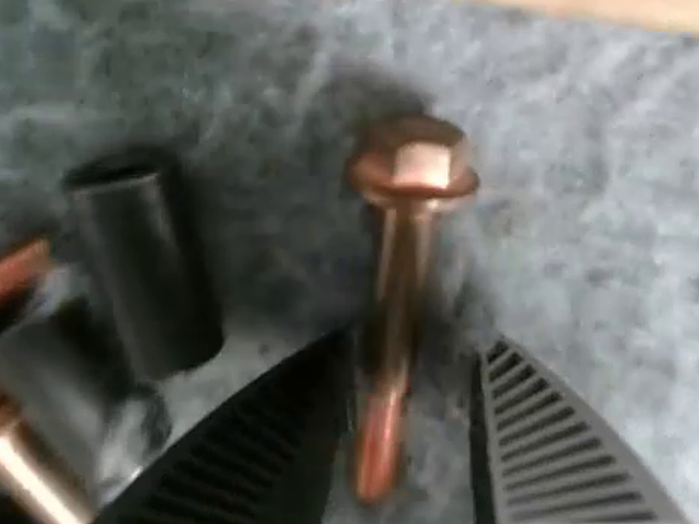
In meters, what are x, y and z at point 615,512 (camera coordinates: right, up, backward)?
(0.033, -0.031, -0.084)

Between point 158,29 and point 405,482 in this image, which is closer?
point 158,29

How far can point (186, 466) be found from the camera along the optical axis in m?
0.10

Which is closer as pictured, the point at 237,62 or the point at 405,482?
the point at 237,62

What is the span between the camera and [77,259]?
119 millimetres

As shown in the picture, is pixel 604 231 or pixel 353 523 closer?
pixel 604 231

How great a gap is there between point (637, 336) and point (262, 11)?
3.24 inches

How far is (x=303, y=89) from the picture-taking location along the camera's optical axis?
10.6 cm

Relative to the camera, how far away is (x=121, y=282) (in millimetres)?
106

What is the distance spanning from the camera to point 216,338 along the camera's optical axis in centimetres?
11.5

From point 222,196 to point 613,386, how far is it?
3.02 inches

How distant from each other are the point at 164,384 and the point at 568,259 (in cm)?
7.6

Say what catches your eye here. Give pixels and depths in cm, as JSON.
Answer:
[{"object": "copper bolt", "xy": [401, 250], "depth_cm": 10.9}]

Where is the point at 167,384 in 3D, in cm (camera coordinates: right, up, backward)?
(-3.4, -2.3, -12.8)

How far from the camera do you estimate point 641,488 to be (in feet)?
0.29

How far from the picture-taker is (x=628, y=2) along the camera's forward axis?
0.05 meters

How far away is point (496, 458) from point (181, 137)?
6.9 cm

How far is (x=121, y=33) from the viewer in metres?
0.10
